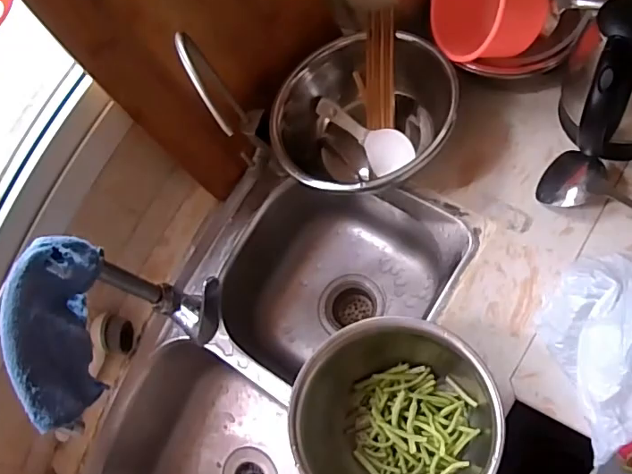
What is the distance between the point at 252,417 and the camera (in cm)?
91.5

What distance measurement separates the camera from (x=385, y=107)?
71.9 centimetres

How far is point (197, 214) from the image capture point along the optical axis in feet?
2.800

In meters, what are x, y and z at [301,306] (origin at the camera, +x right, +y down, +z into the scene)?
(-0.025, 0.110, 0.894)

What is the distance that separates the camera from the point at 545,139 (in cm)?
67.2

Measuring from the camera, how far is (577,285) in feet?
1.674

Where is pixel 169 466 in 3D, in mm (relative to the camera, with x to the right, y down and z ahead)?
(-297, 394, 929)

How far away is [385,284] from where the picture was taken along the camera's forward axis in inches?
33.51

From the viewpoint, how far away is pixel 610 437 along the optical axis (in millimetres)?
411

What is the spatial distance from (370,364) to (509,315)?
174 mm

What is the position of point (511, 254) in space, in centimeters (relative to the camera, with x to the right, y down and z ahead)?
(23.5, 2.0, 63.1)

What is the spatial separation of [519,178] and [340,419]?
375 millimetres

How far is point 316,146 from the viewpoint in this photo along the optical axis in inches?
31.34

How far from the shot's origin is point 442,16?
0.684m
